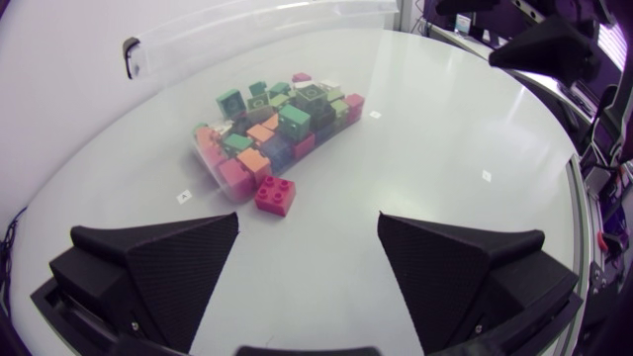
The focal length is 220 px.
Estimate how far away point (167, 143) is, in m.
0.313
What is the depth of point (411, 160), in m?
0.264
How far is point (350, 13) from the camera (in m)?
0.160
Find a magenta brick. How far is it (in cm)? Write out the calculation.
Location: (275, 193)
Edges: (270, 212), (280, 179)
Apparent span = sqrt((280 - 270)^2 + (212 - 179)^2) = 34 px
Physical span ≈ 3.5 cm
Depth = focal length * physical span / apparent span = 220 * 3.5 / 34 = 22.6 cm
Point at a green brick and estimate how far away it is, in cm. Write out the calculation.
Location: (293, 127)
Edges: (287, 135), (300, 110)
Apparent span = sqrt((300 - 287)^2 + (135 - 110)^2) = 28 px
Physical span ≈ 2.9 cm
Depth = focal length * physical span / apparent span = 220 * 2.9 / 28 = 22.8 cm
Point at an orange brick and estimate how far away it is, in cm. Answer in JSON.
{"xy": [255, 162], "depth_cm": 21.1}
